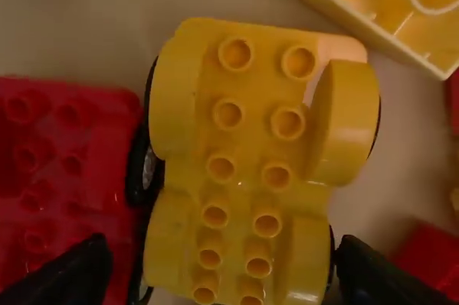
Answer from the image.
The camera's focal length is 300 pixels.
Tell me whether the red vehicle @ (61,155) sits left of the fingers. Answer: yes
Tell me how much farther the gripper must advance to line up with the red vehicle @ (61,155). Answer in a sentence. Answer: Ignoring sideways offset, the red vehicle @ (61,155) is ahead of the fingertips along the tool axis by 8 millimeters.
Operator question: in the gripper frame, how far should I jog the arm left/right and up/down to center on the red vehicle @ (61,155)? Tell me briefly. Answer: Shift 48 millimeters left and 30 millimeters up.
